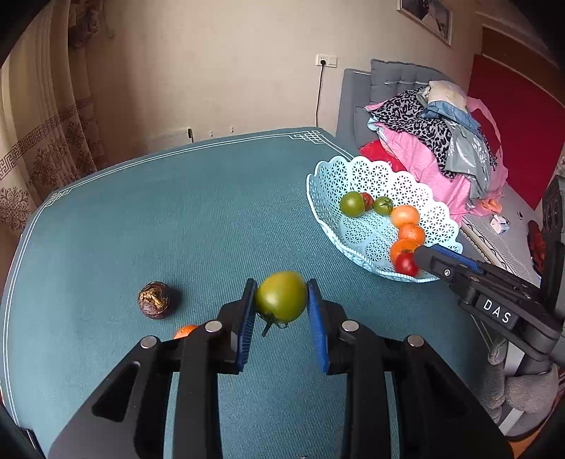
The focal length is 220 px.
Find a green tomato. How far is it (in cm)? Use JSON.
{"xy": [281, 297], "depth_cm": 10.2}
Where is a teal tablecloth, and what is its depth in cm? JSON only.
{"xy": [177, 219], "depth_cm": 27.5}
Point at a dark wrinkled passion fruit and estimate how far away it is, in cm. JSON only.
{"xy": [155, 300], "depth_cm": 17.1}
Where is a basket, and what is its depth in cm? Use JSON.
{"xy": [328, 170], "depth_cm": 28.6}
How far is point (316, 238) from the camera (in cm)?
26.6
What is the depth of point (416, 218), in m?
0.257
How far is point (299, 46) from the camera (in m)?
1.025
